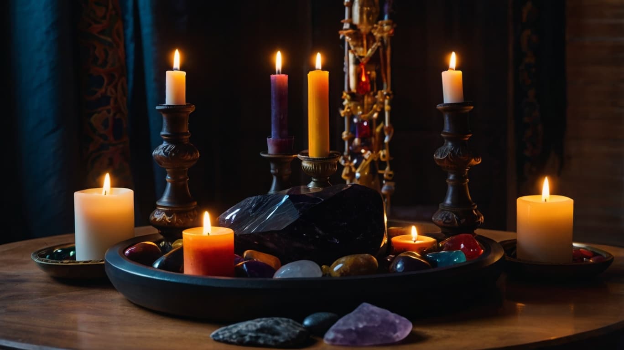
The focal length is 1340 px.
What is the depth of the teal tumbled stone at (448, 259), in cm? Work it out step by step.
Endpoints: (426, 259), (465, 255)
True size ≈ 4.7 cm
Size in the image = √((465 - 426)² + (259 - 255)²) = 39 px
Distance = focal length × true size / size in the image = 1340 × 4.7 / 39 = 161.5 cm
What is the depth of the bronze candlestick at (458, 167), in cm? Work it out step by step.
Endpoints: (452, 103), (458, 234)
True size ≈ 17.3 cm
Size in the image = √((458 - 452)² + (234 - 103)²) = 131 px
Distance = focal length × true size / size in the image = 1340 × 17.3 / 131 = 177.0 cm
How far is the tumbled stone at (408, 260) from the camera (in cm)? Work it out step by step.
Endpoints: (389, 268), (430, 264)
True size ≈ 4.9 cm
Size in the image = √((430 - 389)² + (268 - 264)²) = 41 px
Distance = focal length × true size / size in the image = 1340 × 4.9 / 41 = 160.1 cm
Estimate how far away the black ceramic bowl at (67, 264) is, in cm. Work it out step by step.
Endpoints: (31, 259), (103, 259)
True size ≈ 9.1 cm
Size in the image = 103 - 31 = 72 px
Distance = focal length × true size / size in the image = 1340 × 9.1 / 72 = 169.4 cm
